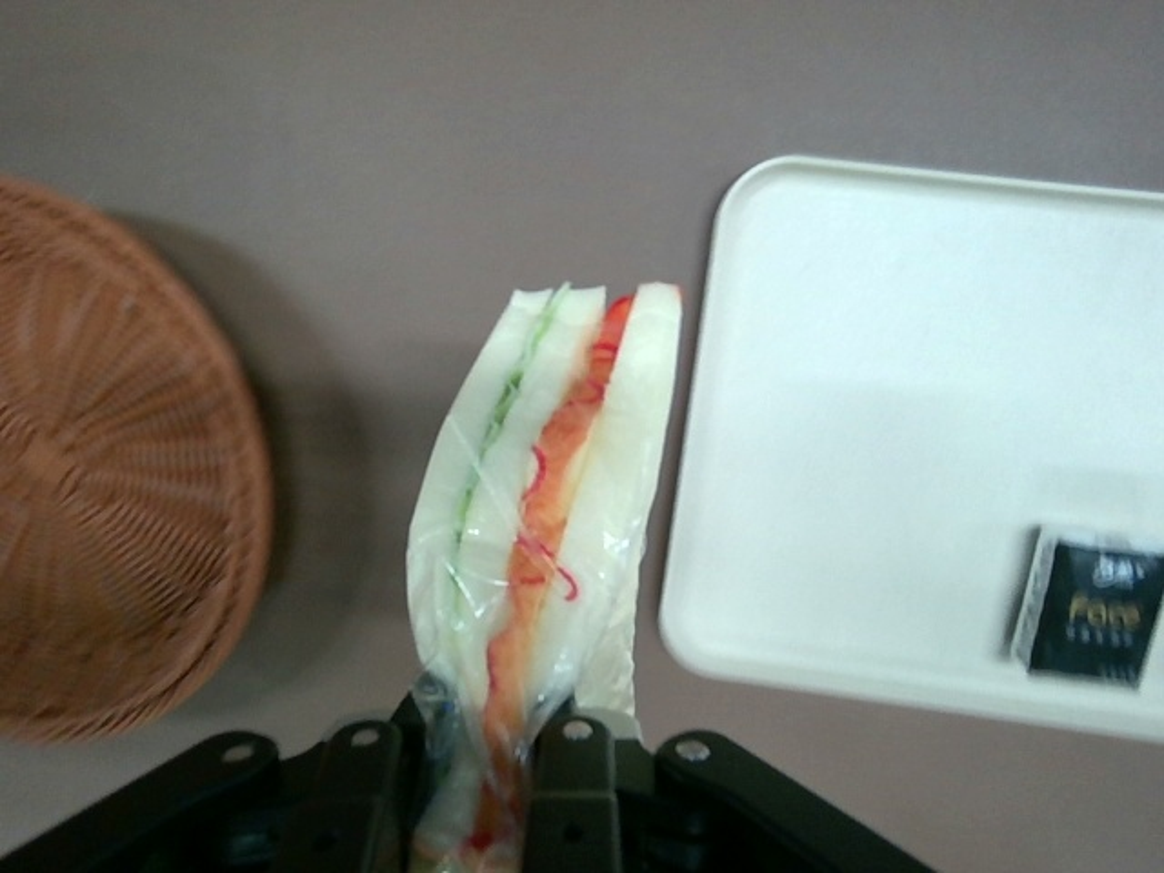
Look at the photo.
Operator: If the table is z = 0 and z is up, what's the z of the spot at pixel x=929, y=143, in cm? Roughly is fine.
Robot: 0 cm.
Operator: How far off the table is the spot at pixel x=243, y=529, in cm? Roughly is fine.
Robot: 6 cm.
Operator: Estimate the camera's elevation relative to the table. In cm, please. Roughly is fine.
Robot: 37 cm.
